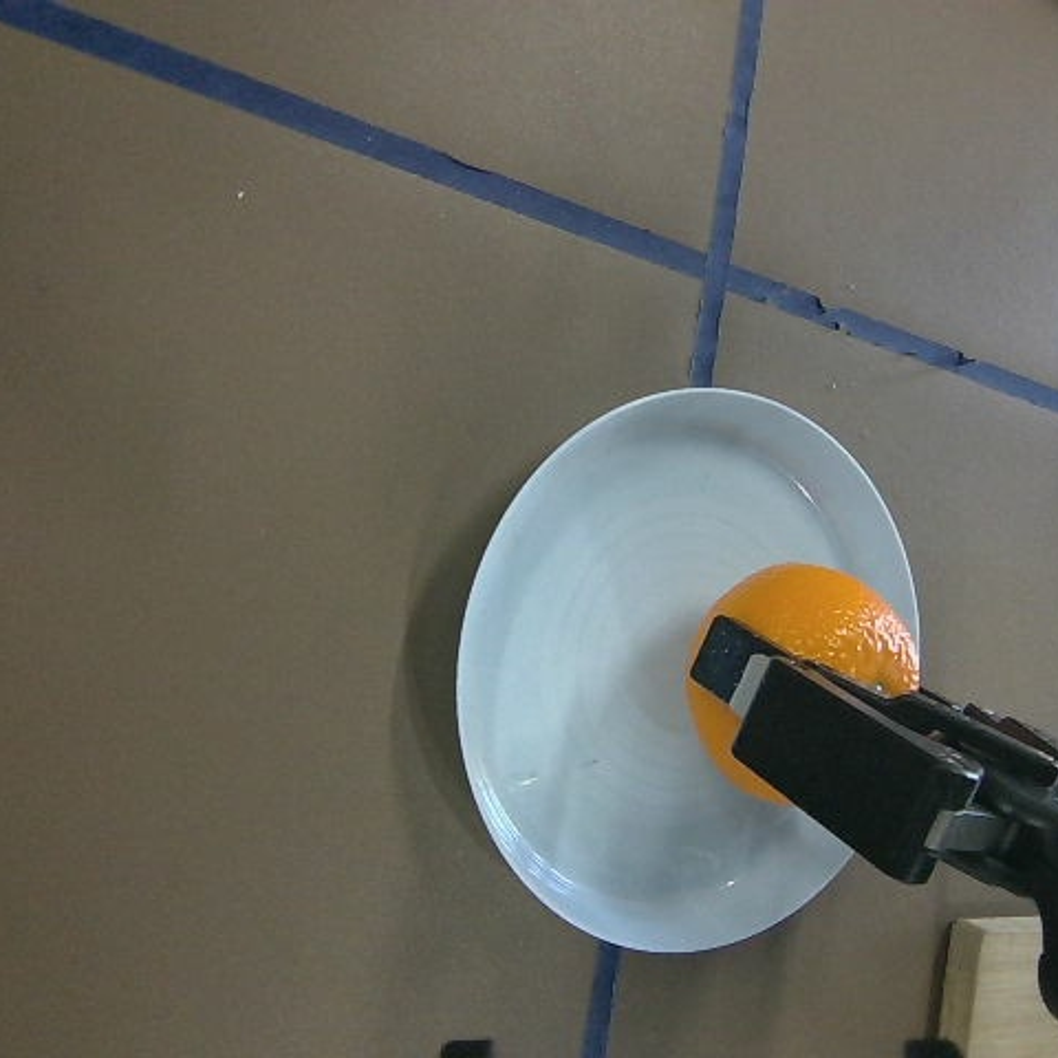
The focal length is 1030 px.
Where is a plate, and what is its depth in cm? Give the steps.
Pixel: (688, 490)
Opposite edges: (597, 936), (757, 397)
Apparent span = √((757 − 597)² + (936 − 397)²) = 562 px
Real span ≈ 18.8 cm
Distance = focal length × real span ÷ apparent span = 1030 × 18.8 ÷ 562 = 34.5 cm
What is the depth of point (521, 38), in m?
0.330
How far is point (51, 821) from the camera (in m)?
0.265
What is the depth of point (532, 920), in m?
0.335
